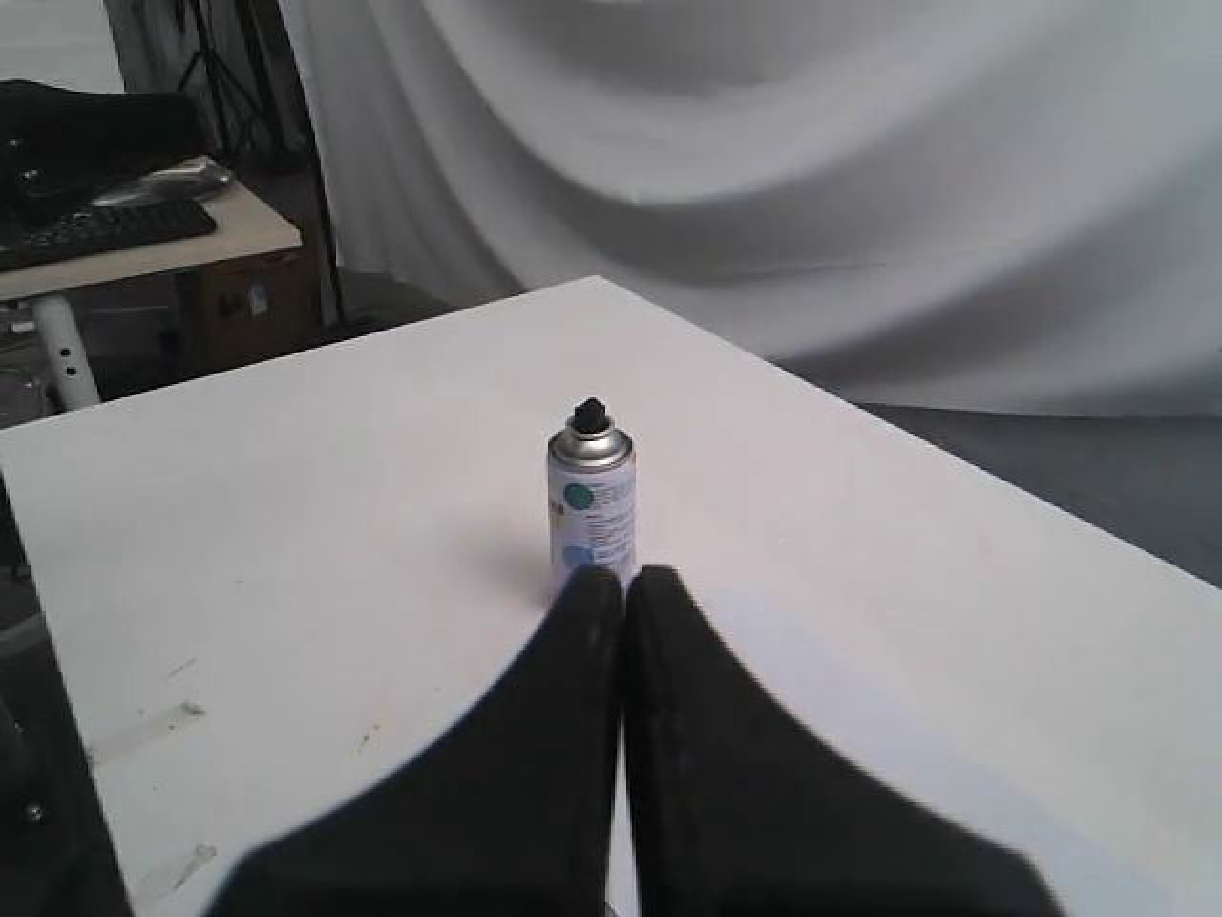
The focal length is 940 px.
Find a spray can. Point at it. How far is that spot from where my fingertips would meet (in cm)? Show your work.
Where the fingertips would meet: at (621, 683), depth ≈ 12.0 cm
Spray can: at (592, 457), depth ≈ 59.1 cm
Ahead = object depth − fingertip depth = 59.1 − 12.0 = 47.1 cm
Right of the fingertips ≈ -1.2 cm
Down from the fingertips ≈ -0.9 cm
Distance = √(ahead² + right² + down²) = √(47.1² + (-1.2)² + (-0.9)²) = 47.1 cm
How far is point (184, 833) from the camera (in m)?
0.513
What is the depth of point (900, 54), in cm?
101.1
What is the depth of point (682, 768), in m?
0.071
